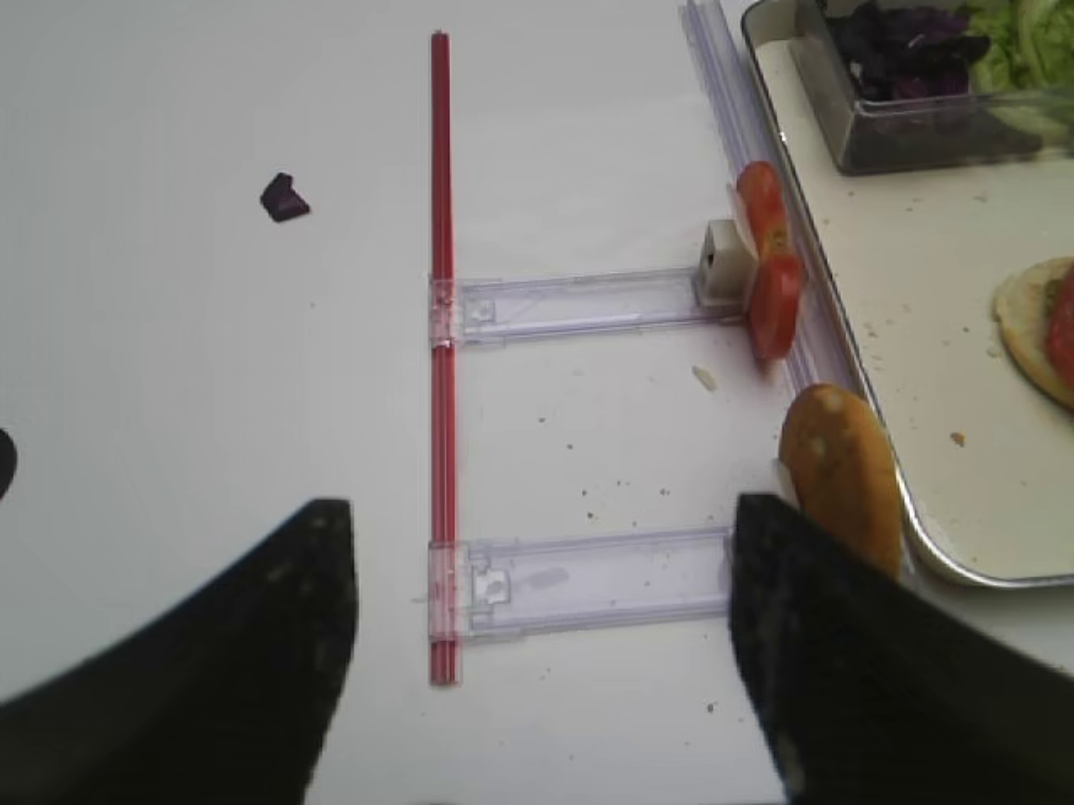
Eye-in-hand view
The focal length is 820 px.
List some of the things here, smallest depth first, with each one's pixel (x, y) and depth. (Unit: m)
1. bread bun: [836, 453]; 0.275 m
2. red rod: [443, 654]; 0.319 m
3. clear plastic rail: [480, 591]; 0.332 m
4. red tomato slice: [777, 285]; 0.343 m
5. red tomato slice: [759, 188]; 0.368 m
6. white plastic block: [725, 270]; 0.378 m
7. bread bun: [1019, 306]; 0.384 m
8. clear plastic rail: [465, 312]; 0.410 m
9. beige tray: [917, 262]; 0.413 m
10. clear plastic container: [861, 136]; 0.428 m
11. dark purple leaf piece: [279, 200]; 0.457 m
12. dark purple leaf piece: [913, 52]; 0.467 m

